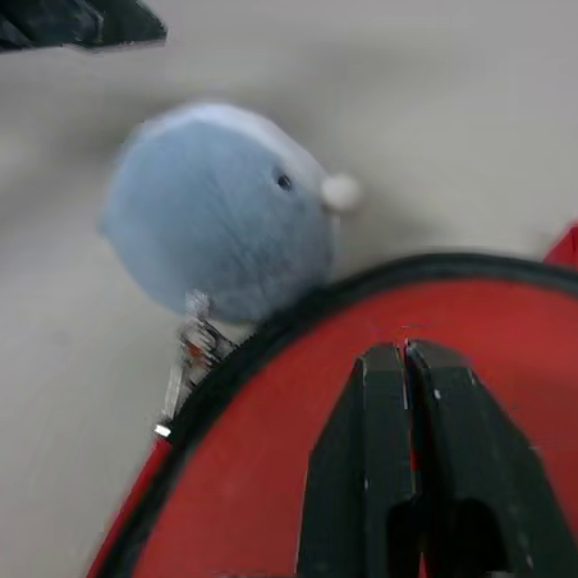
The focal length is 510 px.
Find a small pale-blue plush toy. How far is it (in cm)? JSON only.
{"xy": [223, 210], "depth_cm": 15.1}
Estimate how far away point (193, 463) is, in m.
0.142
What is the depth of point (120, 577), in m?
0.133
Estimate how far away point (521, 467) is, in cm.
6.6
